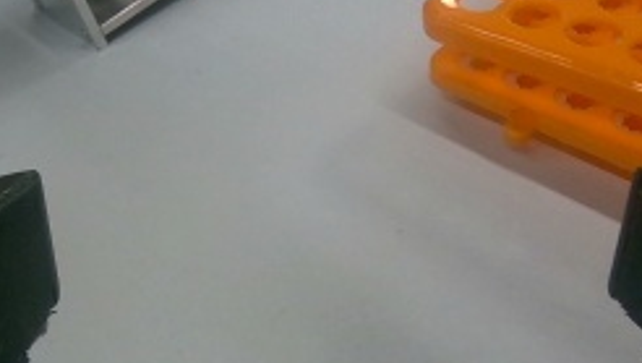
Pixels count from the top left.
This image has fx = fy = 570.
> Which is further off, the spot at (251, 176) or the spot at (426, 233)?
the spot at (251, 176)
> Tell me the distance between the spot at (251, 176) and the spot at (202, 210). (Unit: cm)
2.7 cm
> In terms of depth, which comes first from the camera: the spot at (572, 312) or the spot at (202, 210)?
the spot at (572, 312)
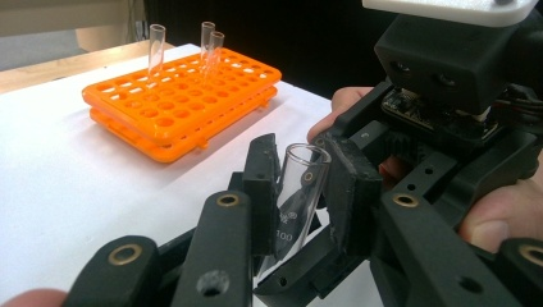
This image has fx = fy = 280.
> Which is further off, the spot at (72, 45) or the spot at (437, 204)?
the spot at (72, 45)
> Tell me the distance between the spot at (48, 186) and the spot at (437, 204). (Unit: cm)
30.1 cm
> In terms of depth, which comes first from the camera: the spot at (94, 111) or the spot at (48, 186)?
the spot at (48, 186)
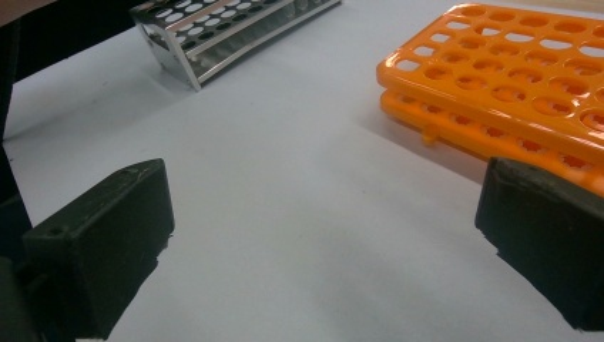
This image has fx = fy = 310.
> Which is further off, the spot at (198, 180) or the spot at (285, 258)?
the spot at (198, 180)
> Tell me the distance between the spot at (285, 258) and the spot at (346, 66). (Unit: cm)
21.8 cm
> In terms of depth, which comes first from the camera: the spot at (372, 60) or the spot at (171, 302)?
the spot at (171, 302)
